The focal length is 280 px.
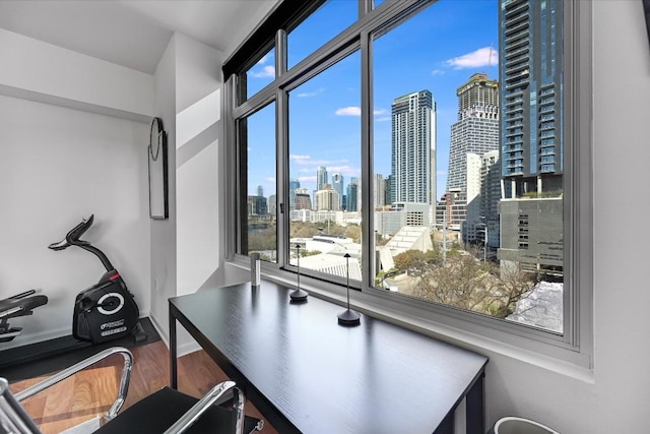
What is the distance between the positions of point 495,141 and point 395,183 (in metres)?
0.48

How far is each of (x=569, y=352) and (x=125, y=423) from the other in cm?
152

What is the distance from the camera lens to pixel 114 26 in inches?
93.8

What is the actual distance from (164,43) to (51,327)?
302cm

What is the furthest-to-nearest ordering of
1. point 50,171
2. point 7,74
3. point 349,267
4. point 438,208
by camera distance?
1. point 50,171
2. point 7,74
3. point 349,267
4. point 438,208

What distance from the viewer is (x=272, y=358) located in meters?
1.00

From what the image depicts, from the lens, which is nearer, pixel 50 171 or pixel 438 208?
pixel 438 208

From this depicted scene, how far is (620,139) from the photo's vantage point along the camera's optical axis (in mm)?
751

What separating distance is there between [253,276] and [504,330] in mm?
1486

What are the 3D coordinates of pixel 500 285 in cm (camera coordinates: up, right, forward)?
(-26, 67, 107)

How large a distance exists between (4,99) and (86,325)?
222 cm

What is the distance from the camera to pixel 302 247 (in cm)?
213

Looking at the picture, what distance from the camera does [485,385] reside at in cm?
99

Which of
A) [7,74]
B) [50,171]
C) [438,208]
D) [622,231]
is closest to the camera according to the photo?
[622,231]

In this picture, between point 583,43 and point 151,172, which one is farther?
point 151,172

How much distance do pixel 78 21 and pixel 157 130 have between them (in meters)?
0.96

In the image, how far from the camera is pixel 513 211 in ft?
3.42

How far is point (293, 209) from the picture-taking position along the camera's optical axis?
224 cm

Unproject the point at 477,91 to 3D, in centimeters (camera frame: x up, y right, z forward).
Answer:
(51, 62, 114)

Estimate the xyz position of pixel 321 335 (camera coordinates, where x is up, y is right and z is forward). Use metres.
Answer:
(-0.49, -0.01, 1.16)

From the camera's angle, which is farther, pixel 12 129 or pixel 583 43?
pixel 12 129

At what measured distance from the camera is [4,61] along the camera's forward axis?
2.39m

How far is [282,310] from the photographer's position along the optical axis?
147cm
